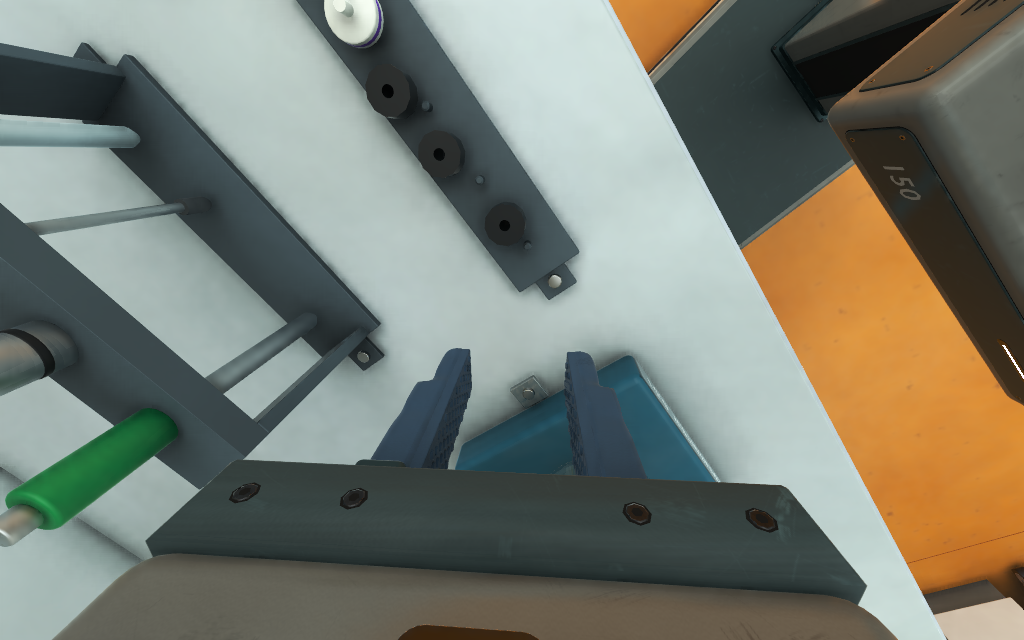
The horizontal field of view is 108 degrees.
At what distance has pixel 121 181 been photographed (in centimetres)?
26.2

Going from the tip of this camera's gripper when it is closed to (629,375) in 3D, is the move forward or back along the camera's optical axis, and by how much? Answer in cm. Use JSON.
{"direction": "forward", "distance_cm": 9.2}

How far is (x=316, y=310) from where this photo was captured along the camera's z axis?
284 mm

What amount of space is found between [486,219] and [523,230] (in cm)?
2.3

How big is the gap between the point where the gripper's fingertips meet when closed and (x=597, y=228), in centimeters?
12.8

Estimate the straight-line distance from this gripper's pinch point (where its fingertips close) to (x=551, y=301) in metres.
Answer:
0.115

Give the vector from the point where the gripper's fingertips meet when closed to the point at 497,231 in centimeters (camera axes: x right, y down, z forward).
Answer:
(-1.1, -7.6, 6.4)

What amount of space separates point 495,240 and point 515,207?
0.023 metres

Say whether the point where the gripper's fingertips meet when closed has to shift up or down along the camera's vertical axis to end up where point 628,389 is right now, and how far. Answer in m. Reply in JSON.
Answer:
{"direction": "down", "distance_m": 0.025}

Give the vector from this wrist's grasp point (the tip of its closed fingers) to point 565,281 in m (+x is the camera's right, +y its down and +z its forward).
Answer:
(0.034, -0.049, 0.095)

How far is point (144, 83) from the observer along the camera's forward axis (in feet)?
0.751

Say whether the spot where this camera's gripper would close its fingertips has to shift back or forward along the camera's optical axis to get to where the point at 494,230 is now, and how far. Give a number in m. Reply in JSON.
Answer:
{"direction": "forward", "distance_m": 0.063}

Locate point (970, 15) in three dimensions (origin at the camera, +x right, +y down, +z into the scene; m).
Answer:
(0.275, -0.183, 0.223)

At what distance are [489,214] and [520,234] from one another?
22mm

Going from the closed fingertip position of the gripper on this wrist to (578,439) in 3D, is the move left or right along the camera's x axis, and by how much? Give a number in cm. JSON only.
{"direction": "right", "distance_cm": 1.7}

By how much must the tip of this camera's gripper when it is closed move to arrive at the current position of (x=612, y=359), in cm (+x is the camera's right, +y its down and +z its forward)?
(7.4, 0.8, 12.1)

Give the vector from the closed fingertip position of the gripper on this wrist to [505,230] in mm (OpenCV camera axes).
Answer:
(-7, -77, 65)

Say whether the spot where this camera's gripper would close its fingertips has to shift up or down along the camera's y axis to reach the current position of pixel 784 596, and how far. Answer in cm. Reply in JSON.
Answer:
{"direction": "down", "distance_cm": 1.6}

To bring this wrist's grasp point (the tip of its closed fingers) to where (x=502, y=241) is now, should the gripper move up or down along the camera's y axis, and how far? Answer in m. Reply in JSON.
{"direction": "up", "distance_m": 0.070}

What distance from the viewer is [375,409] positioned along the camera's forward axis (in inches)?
12.83
